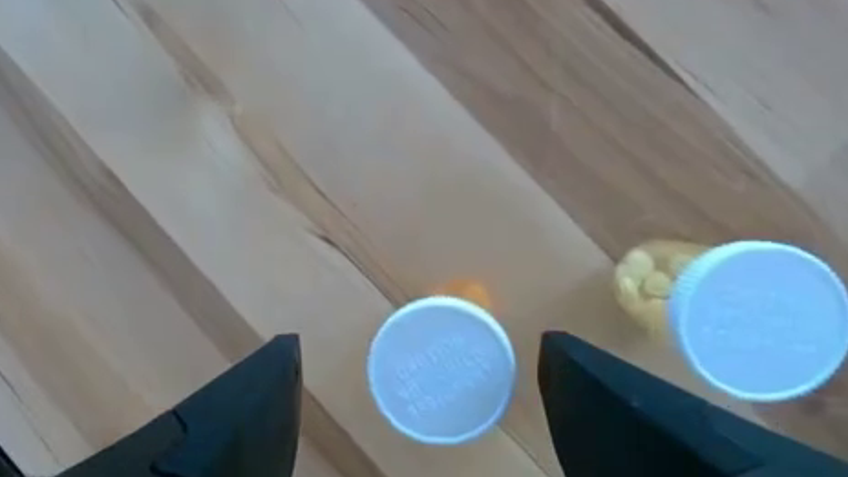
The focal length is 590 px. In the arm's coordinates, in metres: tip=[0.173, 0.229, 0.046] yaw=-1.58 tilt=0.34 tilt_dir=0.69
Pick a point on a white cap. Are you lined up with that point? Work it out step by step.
White cap: at (441, 364)
Spot straight below the gripper: (429, 355)
Offset right in the picture: about 0.002 m
Offset up in the picture: about -0.001 m
Picture right, in the arm's axes = (cos(yaw), sin(yaw)) = (cos(-1.58), sin(-1.58)) = (-0.009, -1.000)
Picture up, in the arm's axes = (-sin(yaw), cos(yaw)) = (1.000, -0.009)
Move = offset right * picture right + offset up * picture up = 0.002 * (-0.009, -1.000) + (-0.001) * (1.000, -0.009) = (-0.001, -0.002) m
New position = tip + move = (0.173, 0.229) + (-0.001, -0.002) = (0.172, 0.227) m
Length of the move = sqrt((-0.001)^2 + (-0.002)^2) = 0.002 m
Lined up (within 0.02 m)? 0.002 < 0.02, so yes
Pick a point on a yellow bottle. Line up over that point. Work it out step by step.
Yellow bottle: at (647, 271)
Spot straight below the gripper: (429, 355)
Offset right in the picture: about 0.049 m
Offset up in the picture: about 0.009 m
Picture right, in the arm's axes = (cos(yaw), sin(yaw)) = (cos(-1.58), sin(-1.58)) = (-0.009, -1.000)
Picture up, in the arm's axes = (-sin(yaw), cos(yaw)) = (1.000, -0.009)
Move = offset right * picture right + offset up * picture up = 0.049 * (-0.009, -1.000) + 0.009 * (1.000, -0.009) = (0.009, -0.049) m
New position = tip + move = (0.173, 0.229) + (0.009, -0.049) = (0.182, 0.180) m
Length of the move = sqrt(0.009^2 + (-0.049)^2) = 0.050 m
Already lined up (within 0.02 m)? 0.050 >= 0.02, so no
